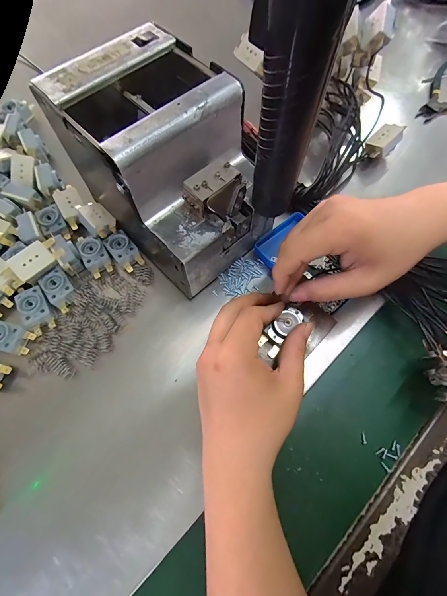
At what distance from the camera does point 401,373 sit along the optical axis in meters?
0.307

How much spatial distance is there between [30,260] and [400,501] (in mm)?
415

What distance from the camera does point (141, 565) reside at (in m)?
0.227

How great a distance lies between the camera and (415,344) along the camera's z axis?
311 mm

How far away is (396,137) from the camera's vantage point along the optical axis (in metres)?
0.362

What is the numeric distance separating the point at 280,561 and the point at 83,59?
1.342ft

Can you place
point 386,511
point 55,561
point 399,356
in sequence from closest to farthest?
1. point 55,561
2. point 386,511
3. point 399,356

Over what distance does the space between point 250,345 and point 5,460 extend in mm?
249

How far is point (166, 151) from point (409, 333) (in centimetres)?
30.2

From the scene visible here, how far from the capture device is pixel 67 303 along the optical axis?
30.4 cm

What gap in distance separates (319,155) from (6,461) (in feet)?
1.771

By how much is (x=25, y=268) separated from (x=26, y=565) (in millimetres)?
250

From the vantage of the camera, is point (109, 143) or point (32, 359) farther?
point (32, 359)

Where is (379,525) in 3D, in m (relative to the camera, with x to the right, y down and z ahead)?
(0.135, 0.196, 0.254)

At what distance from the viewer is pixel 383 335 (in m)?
0.321

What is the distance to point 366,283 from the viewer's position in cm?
22.7

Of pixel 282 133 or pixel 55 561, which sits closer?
pixel 282 133

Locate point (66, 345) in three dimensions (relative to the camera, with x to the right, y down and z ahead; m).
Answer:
(-0.155, 0.047, 0.291)

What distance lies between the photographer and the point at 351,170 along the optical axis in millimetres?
391

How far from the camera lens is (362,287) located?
22.9cm

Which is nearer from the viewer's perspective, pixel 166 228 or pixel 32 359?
pixel 166 228

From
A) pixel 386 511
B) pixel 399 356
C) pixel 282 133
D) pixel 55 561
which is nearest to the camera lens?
pixel 282 133

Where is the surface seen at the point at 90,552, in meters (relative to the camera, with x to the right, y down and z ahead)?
(-0.105, 0.201, 0.232)
